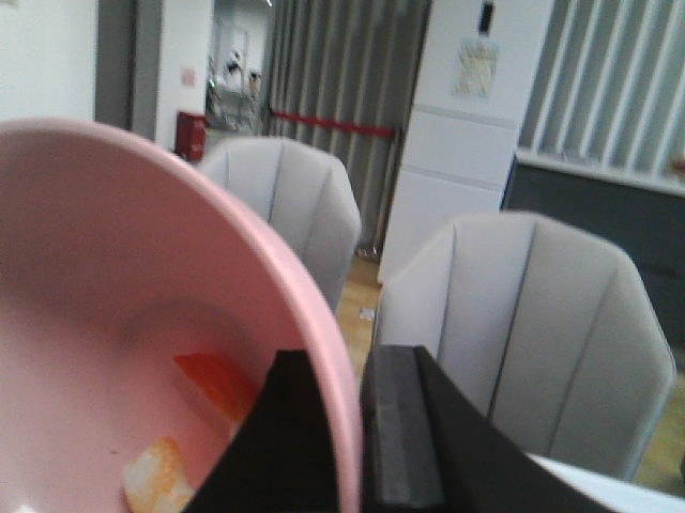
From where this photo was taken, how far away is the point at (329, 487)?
About 2.8 inches.
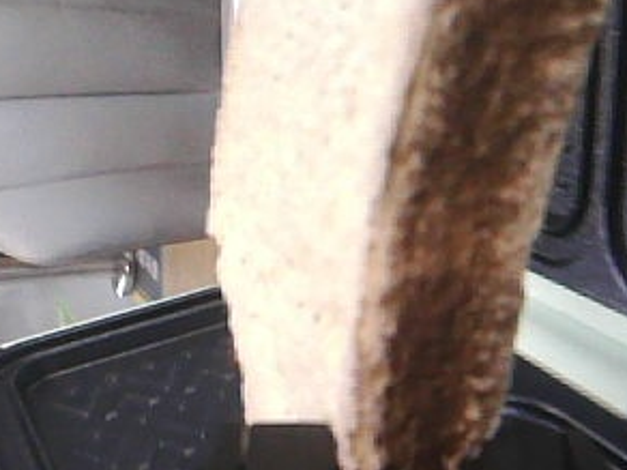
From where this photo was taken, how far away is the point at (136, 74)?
About 61.4 inches.
